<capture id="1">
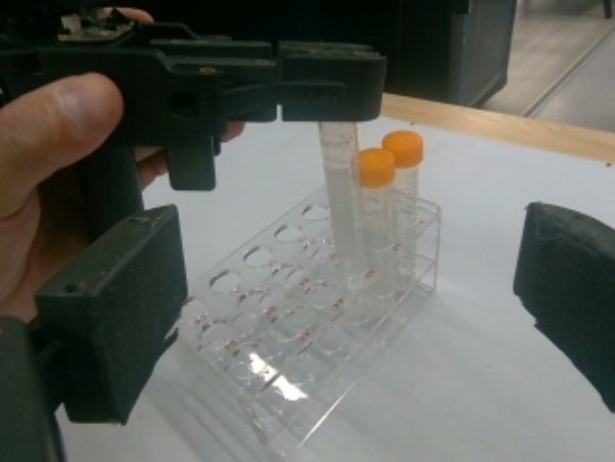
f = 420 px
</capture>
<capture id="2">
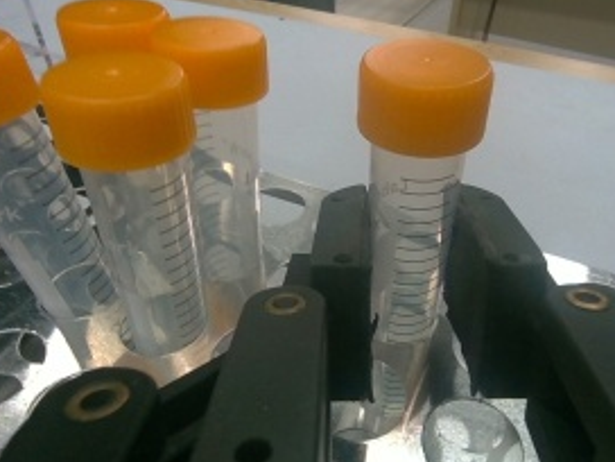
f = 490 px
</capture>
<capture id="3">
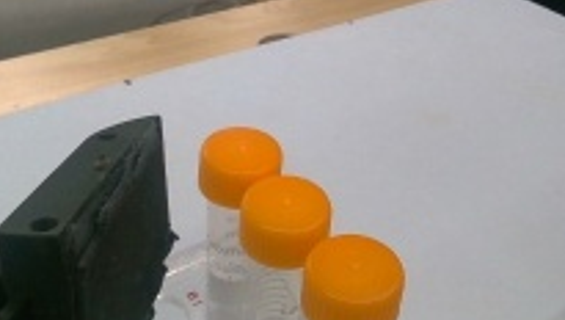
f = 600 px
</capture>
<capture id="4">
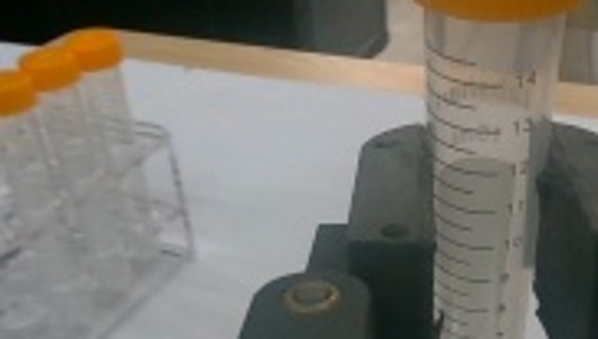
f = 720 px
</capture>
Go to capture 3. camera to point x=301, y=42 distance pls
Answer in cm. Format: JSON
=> {"estimate_cm": 46.6}
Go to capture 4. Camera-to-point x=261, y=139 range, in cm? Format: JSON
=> {"estimate_cm": 48.4}
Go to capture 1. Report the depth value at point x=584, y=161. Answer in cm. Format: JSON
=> {"estimate_cm": 37.3}
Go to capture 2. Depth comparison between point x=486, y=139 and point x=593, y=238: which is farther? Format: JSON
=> {"estimate": "point x=486, y=139"}
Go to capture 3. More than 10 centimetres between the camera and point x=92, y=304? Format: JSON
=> {"estimate": false}
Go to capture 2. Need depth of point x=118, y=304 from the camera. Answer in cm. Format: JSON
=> {"estimate_cm": 11.8}
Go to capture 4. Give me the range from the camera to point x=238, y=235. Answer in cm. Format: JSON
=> {"estimate_cm": 39.2}
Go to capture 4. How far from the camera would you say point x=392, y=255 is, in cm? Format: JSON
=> {"estimate_cm": 7.6}
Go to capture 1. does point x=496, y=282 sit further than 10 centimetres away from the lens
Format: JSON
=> {"estimate": true}
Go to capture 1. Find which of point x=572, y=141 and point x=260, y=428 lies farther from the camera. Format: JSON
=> {"estimate": "point x=572, y=141"}
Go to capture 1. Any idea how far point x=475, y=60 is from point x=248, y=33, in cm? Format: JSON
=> {"estimate_cm": 91.9}
